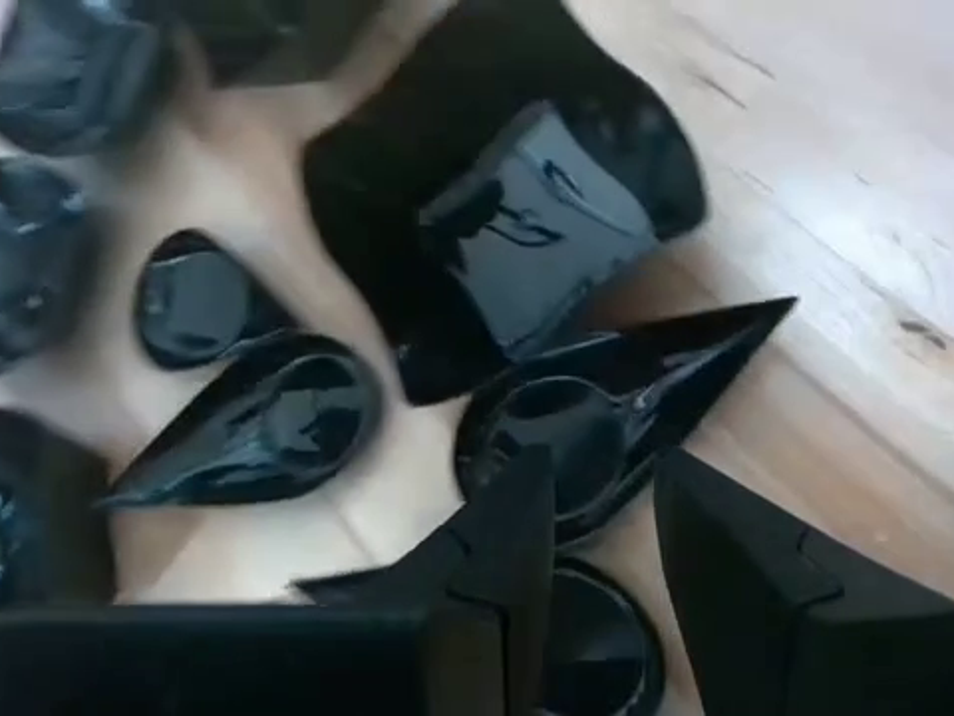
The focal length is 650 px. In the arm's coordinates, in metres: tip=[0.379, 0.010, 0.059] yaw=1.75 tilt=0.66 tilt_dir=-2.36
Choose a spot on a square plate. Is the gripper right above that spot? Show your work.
Square plate: pixel (525, 199)
Going straight down, the gripper lands at: (677, 469)
Offset right in the picture ≈ -0.040 m
Offset up in the picture ≈ 0.075 m
Picture right, in the arm's axes = (cos(yaw), sin(yaw)) = (cos(1.75), sin(1.75)) = (-0.178, 0.984)
Picture up, in the arm's axes = (-sin(yaw), cos(yaw)) = (-0.984, -0.178)
Move = offset right * picture right + offset up * picture up = -0.040 * (-0.178, 0.984) + 0.075 * (-0.984, -0.178) = (-0.067, -0.053) m
Target = tip + move = (0.379, 0.010) + (-0.067, -0.053) = (0.312, -0.043) m
Distance to move = sqrt((-0.067)^2 + (-0.053)^2) = 0.085 m
Lined up (within 0.02 m)? 0.085 >= 0.02, so no
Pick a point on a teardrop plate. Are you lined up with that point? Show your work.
Teardrop plate: pixel (563, 430)
Going straight down, the gripper lands at: (677, 469)
Offset right in the picture ≈ -0.028 m
Offset up in the picture ≈ 0.009 m
Picture right, in the arm's axes = (cos(yaw), sin(yaw)) = (cos(1.75), sin(1.75)) = (-0.178, 0.984)
Picture up, in the arm's axes = (-sin(yaw), cos(yaw)) = (-0.984, -0.178)
Move = offset right * picture right + offset up * picture up = -0.028 * (-0.178, 0.984) + 0.009 * (-0.984, -0.178) = (-0.004, -0.029) m
Target = tip + move = (0.379, 0.010) + (-0.004, -0.029) = (0.375, -0.019) m
Distance to move = sqrt((-0.004)^2 + (-0.029)^2) = 0.029 m
Lined up (within 0.02 m)? 0.029 >= 0.02, so no
